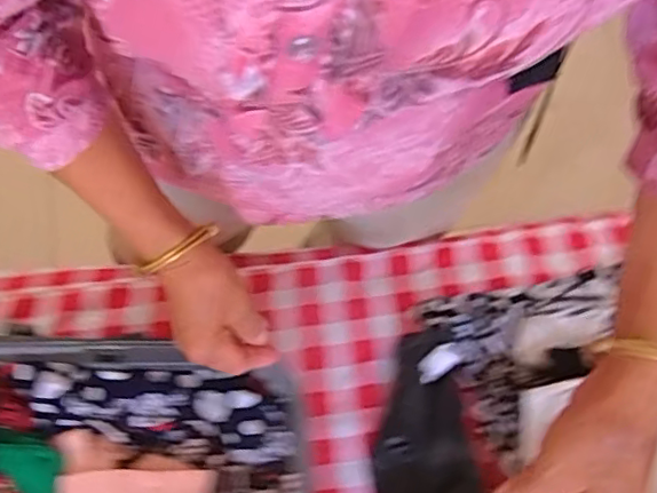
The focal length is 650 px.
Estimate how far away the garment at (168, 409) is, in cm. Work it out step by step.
Edges: (30, 412), (291, 421)
Real size ≈ 22.9 cm
Size in pixels = √((291 - 30)² + (421 - 412)²) = 261 px
Depth = focal length × real size / size in pixels = 650 × 22.9 / 261 = 57.0 cm
